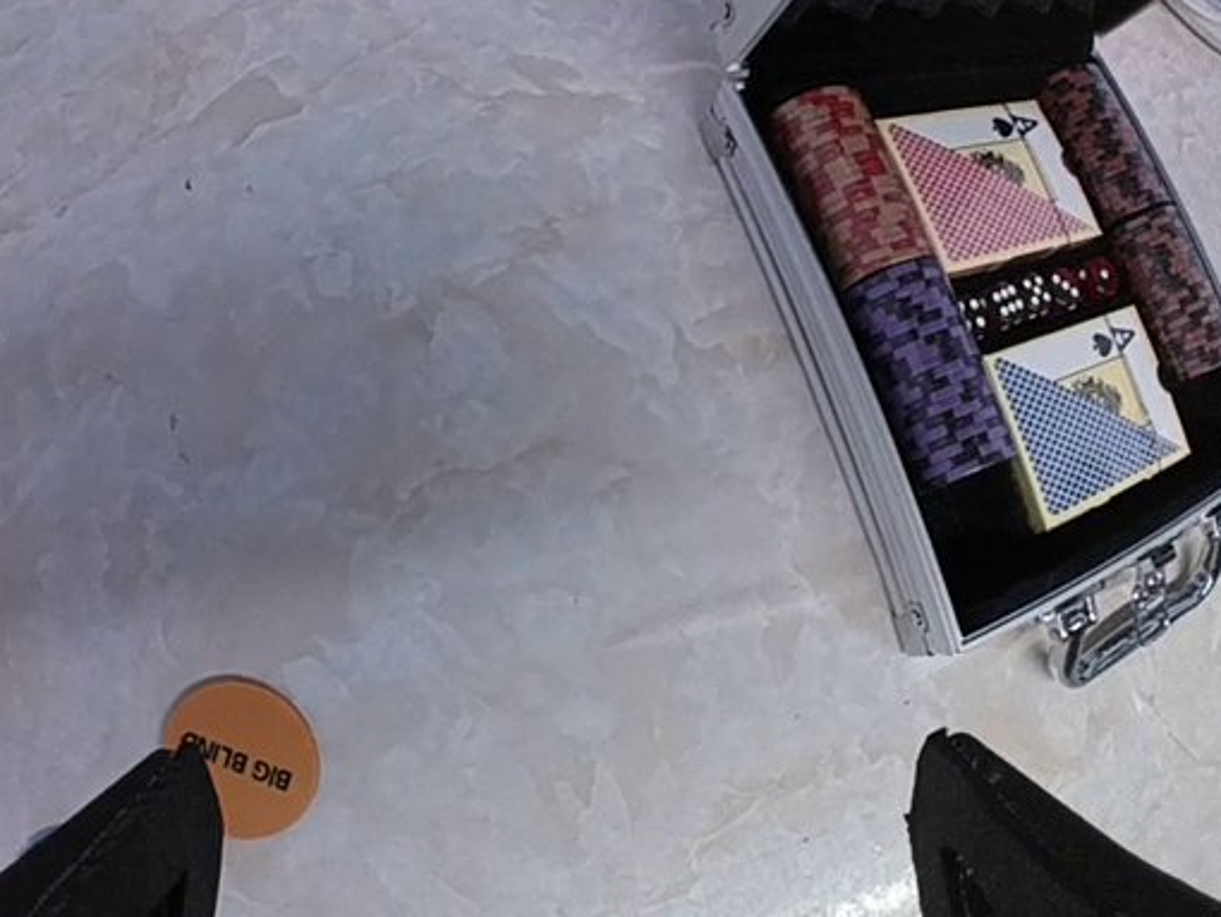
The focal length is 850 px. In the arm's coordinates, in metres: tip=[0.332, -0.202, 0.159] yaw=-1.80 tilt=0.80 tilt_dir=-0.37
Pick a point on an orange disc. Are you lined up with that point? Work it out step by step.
Orange disc: at (247, 729)
Going straight down, the gripper lands at: (489, 721)
Error right in the picture: about -0.072 m
Error up in the picture: about -0.003 m
Picture right, in the arm's axes = (cos(yaw), sin(yaw)) = (cos(-1.80), sin(-1.80)) = (-0.227, -0.974)
Picture up, in the arm's axes = (-sin(yaw), cos(yaw)) = (0.974, -0.227)
Move = error right * picture right + error up * picture up = -0.072 * (-0.227, -0.974) + (-0.003) * (0.974, -0.227) = (0.013, 0.071) m
Goal = tip + move = (0.332, -0.202) + (0.013, 0.071) = (0.345, -0.131) m
Length of the move = sqrt(0.013^2 + 0.071^2) = 0.072 m
Lined up (within 0.02 m)? 0.072 >= 0.02, so no
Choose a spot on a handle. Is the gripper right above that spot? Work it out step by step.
Handle: at (1088, 645)
Going straight down, the gripper lands at: (489, 721)
Error right in the picture: about 0.218 m
Error up in the picture: about 0.006 m
Picture right, in the arm's axes = (cos(yaw), sin(yaw)) = (cos(-1.80), sin(-1.80)) = (-0.227, -0.974)
Picture up, in the arm's axes = (-sin(yaw), cos(yaw)) = (0.974, -0.227)
Move = error right * picture right + error up * picture up = 0.218 * (-0.227, -0.974) + 0.006 * (0.974, -0.227) = (-0.044, -0.214) m
Goal = tip + move = (0.332, -0.202) + (-0.044, -0.214) = (0.288, -0.416) m
Length of the move = sqrt((-0.044)^2 + (-0.214)^2) = 0.218 m
Lined up (within 0.02 m)? 0.218 >= 0.02, so no
